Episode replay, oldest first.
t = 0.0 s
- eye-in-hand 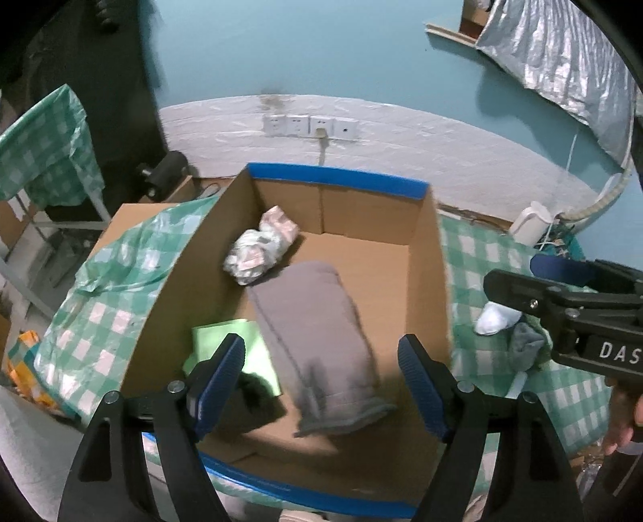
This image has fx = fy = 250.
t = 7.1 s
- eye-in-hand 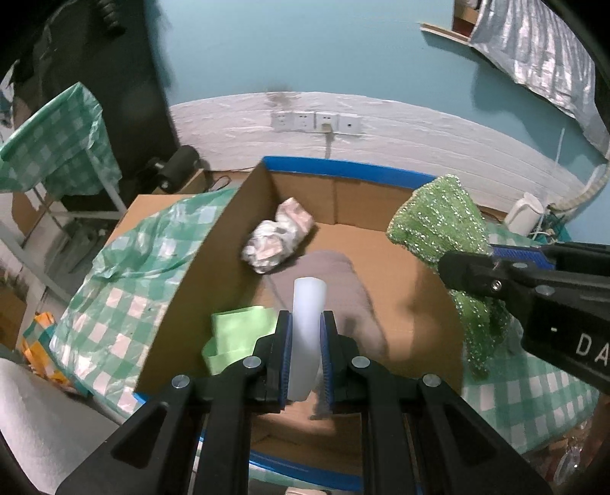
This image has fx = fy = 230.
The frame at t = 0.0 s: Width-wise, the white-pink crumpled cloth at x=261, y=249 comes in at 2.2 inches.
